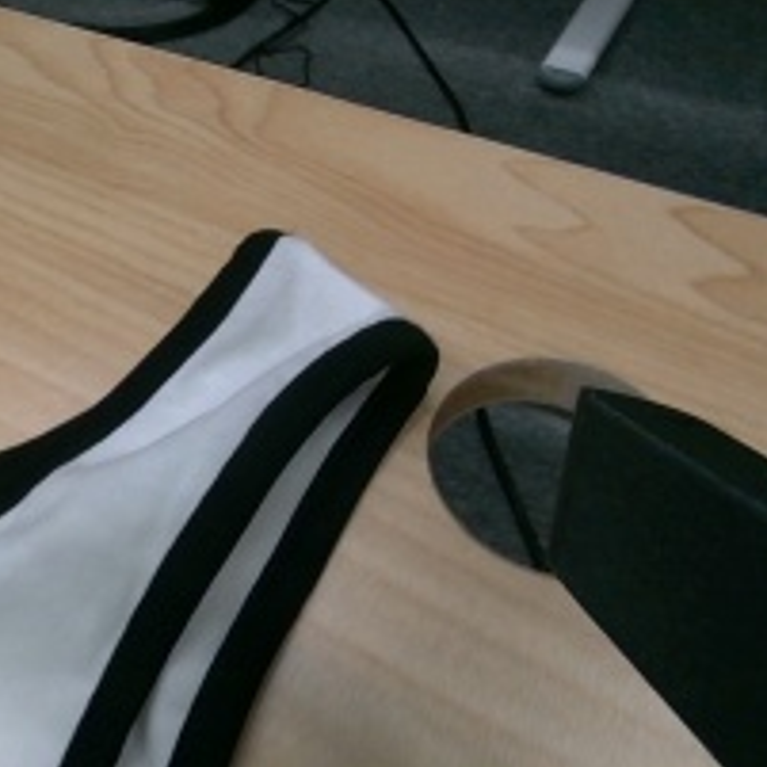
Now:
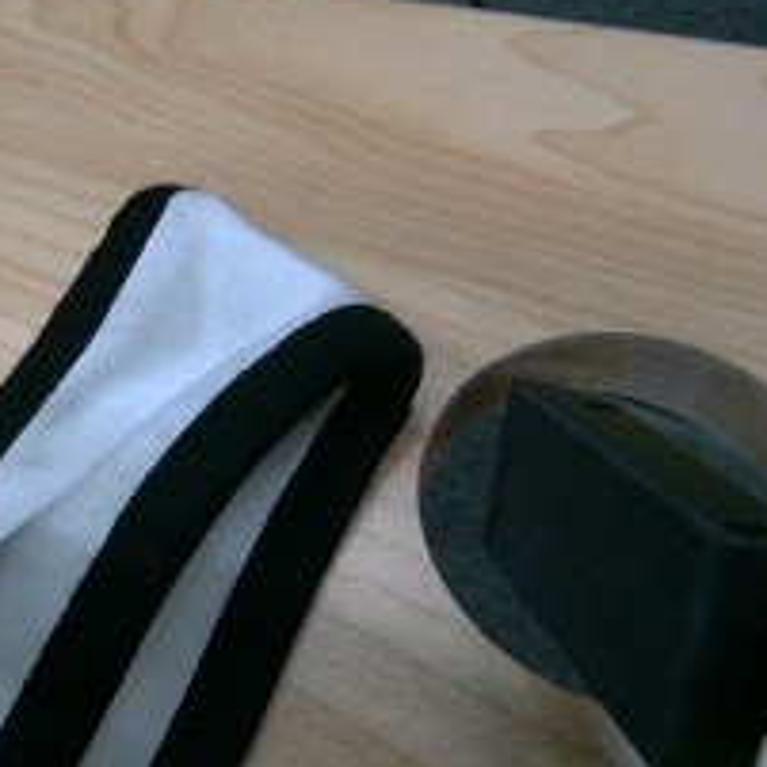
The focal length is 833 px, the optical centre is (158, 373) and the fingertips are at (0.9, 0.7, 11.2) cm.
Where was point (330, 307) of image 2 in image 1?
[383, 318]
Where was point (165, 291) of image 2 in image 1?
[272, 299]
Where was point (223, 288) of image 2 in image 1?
[310, 300]
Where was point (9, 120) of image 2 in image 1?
[136, 171]
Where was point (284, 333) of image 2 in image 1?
[351, 332]
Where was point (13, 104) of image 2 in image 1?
[139, 160]
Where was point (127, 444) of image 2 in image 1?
[236, 398]
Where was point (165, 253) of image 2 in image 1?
[275, 274]
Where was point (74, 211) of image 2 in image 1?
[190, 243]
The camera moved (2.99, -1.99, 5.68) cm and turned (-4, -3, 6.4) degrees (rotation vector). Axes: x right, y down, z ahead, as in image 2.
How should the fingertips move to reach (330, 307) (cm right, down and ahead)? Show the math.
In image 1: (383, 318)
Lens distortion: small
Without the rotation = (383, 318) rotated by (4, 3, -6.4) degrees = (421, 230)
Disparity in x = 421 - 330 = 91 px
Pixels from centre = 421 - 158 = 263 px
Depth = (focal length * move right - pixels from centre * move ahead) / disparity = (833 * 2.99 - 263 * 5.68) / 91 = (2490.67 - 1493.84) / 91 = 996.83 / 91 = 11.0 cm
Right of the camera = (x - centre x) * depth / focal length = (330 - 158) * 11.0 / 833 = 2.3 cm
Down from the camera = (y - centre y) * depth / focal length = (307 - 373) * 11.0 / 833 = -0.9 cm
From the fingertips = (right, down, depth) - fingertips = (2.3, -0.9, 11.0) - (0.9, 0.7, 11.2) = (1.4, -1.6, -0.2) cm
If I closed now, would that point be between the fingertips? maybe
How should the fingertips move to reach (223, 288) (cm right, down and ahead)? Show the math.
In image 1: (310, 300)
Lens distortion: small
Without the rotation = (310, 300) rotated by (4, 3, -6.4) degrees = (345, 221)
Disparity in x = 345 - 223 = 122 px
Pixels from centre = 345 - 158 = 187 px
Depth = (focal length * move right - pixels from centre * move ahead) / disparity = (833 * 2.99 - 187 * 5.68) / 122 = (2490.67 - 1062.16) / 122 = 1428.51 / 122 = 11.7 cm
Right of the camera = (x - centre x) * depth / focal length = (223 - 158) * 11.7 / 833 = 0.9 cm
Down from the camera = (y - centre y) * depth / focal length = (288 - 373) * 11.7 / 833 = -1.2 cm
From the fingertips = (right, down, depth) - fingertips = (0.9, -1.2, 11.7) - (0.9, 0.7, 11.2) = (0.0, -1.9, 0.5) cm
If I closed now, would that point be between the fingertips? maybe
